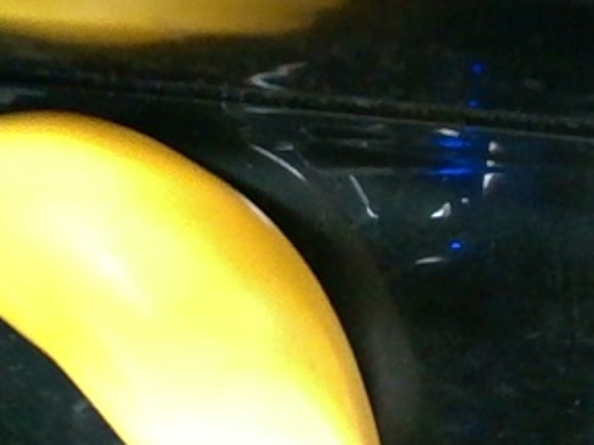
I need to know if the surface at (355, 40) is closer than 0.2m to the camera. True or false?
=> True.
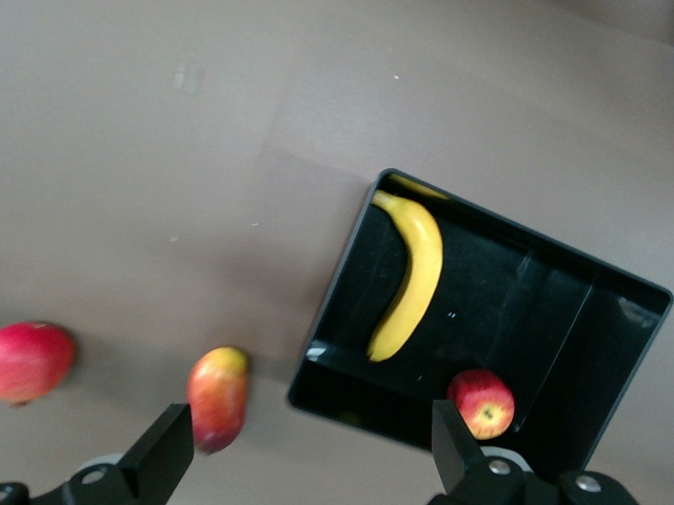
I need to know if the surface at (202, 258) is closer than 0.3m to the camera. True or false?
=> False.
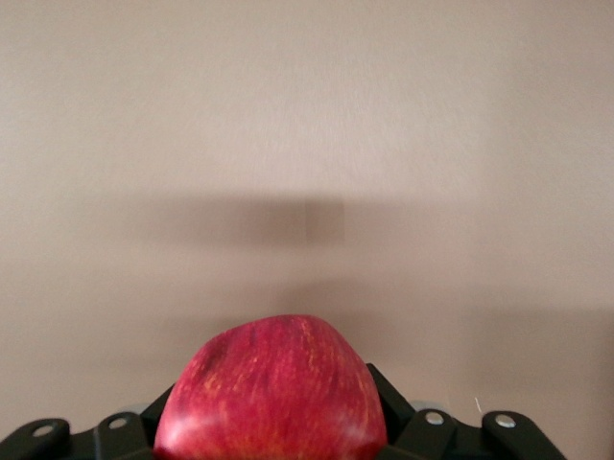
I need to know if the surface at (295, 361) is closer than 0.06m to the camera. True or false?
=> False.
